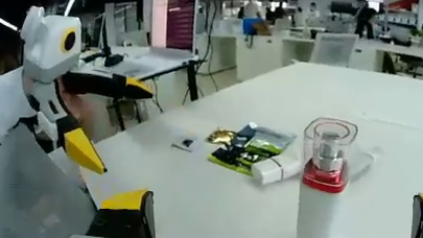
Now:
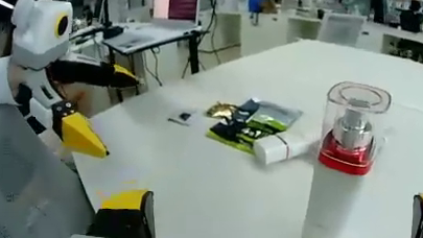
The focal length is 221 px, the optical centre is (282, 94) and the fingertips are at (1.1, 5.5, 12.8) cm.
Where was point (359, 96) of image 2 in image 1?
[331, 130]
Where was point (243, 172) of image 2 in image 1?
[242, 193]
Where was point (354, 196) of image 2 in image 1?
[334, 211]
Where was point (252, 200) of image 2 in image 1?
[251, 216]
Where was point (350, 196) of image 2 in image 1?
[331, 211]
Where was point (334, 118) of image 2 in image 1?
[312, 149]
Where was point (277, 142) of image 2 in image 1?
[272, 165]
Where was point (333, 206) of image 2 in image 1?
[318, 219]
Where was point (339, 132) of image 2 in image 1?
[317, 159]
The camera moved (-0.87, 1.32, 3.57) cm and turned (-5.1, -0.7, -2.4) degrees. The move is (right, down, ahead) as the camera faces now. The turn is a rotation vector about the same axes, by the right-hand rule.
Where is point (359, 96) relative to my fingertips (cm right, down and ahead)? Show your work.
In image 1: (331, 130)
Lens distortion: small
Without the rotation = (331, 130) rotated by (5.1, 0.7, 2.4) degrees = (332, 112)
Disparity in x = 332 - 359 = -27 px
Pixels from centre = 332 - 282 = 50 px
Depth = (focal length · move right - pixels from centre · move ahead) / disparity = (221 · (-0.87) - 50 · 3.57) / (-27) = (-192.27 - 178.5) / (-27) = -370.77 / (-27) = 13.7 cm
Right of the camera ≈ 5.0 cm
Down from the camera ≈ 0.2 cm
From the fingertips = (right, down, depth) - fingertips = (5.0, 0.2, 13.7) - (1.1, 5.5, 12.8) = (3.9, -5.3, 0.9) cm
Would the fingertips close on that exact spot? no
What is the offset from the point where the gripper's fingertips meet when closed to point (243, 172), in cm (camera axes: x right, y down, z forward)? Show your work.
In image 1: (242, 193)
Lens distortion: too large to triangulate
Estimated depth ≈ 28.9 cm
Right of the camera ≈ -5.3 cm
Down from the camera ≈ 10.9 cm
From the fingertips = (right, down, depth) - fingertips = (-5.3, 10.9, 28.9) - (1.1, 5.5, 12.8) = (-6.4, 5.4, 16.1) cm
Would the fingertips close on that exact spot? no
